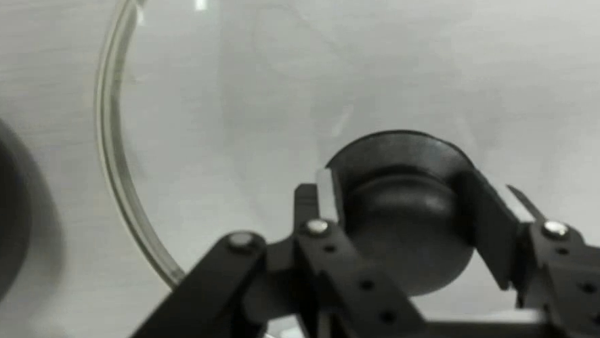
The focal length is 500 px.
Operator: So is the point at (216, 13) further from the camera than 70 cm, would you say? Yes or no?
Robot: No.
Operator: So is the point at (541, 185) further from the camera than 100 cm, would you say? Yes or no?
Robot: No.
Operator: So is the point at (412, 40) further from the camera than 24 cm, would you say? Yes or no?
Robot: Yes.
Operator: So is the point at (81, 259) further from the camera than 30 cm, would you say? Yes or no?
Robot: Yes.
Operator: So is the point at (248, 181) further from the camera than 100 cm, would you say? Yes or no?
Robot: No.
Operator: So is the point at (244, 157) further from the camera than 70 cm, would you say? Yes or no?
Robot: No.
